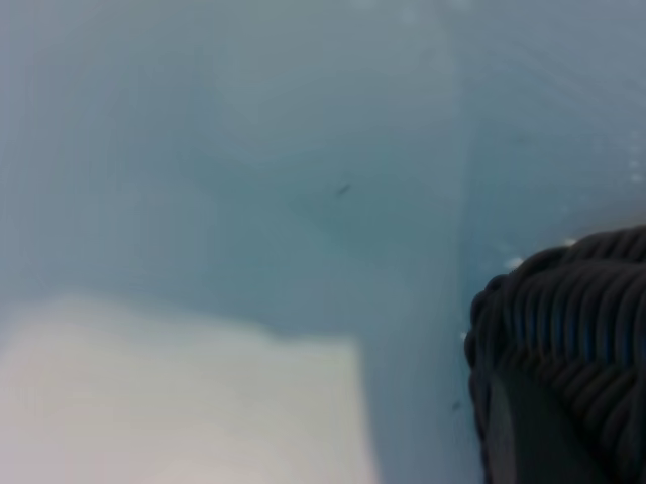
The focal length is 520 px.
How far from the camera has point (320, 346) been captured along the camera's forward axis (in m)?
0.143

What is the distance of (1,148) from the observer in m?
0.120

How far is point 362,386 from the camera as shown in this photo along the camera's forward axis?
0.147 m
